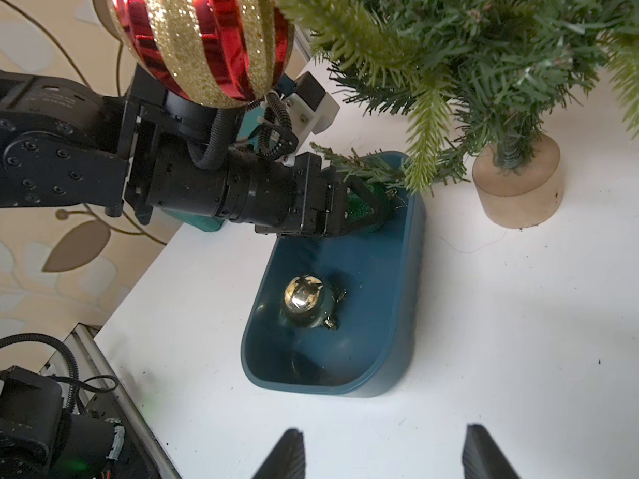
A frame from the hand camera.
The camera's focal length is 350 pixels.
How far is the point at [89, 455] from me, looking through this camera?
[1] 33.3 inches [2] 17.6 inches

2

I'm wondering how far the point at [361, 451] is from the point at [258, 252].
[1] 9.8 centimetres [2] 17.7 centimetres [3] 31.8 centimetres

3

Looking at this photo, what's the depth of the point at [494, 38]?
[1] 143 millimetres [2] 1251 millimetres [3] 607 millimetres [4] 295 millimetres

1

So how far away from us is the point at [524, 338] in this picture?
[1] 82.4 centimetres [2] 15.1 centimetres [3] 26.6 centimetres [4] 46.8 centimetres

3

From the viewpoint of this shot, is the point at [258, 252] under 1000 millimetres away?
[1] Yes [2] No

1

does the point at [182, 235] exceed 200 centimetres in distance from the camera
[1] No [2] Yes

1

